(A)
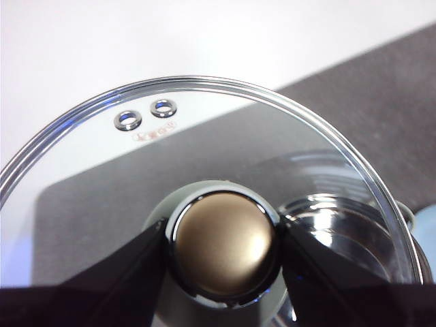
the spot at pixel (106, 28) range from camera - 27.0 in
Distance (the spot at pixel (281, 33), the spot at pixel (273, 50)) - 1.9 in
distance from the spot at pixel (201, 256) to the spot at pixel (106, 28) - 28.0 in
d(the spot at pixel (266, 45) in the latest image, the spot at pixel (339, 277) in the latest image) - 30.7 in
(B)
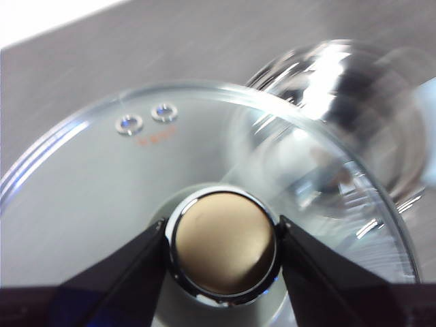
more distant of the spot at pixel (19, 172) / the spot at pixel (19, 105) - The spot at pixel (19, 105)
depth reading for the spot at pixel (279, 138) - 7.5 in
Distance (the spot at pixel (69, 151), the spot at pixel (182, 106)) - 2.7 in
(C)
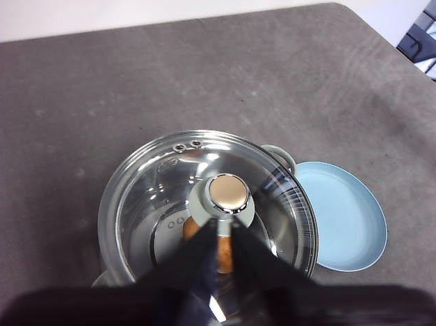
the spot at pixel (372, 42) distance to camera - 35.9 in
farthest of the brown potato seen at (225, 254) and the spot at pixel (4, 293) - The spot at pixel (4, 293)
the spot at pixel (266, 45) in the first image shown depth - 30.9 in
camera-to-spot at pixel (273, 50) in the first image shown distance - 31.2 in
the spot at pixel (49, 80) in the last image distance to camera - 23.2 in
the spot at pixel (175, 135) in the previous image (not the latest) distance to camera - 7.3 in
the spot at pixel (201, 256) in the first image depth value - 4.3 in
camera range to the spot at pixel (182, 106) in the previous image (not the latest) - 7.4 in
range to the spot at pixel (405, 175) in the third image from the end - 24.9 in
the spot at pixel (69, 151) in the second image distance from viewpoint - 6.9 in
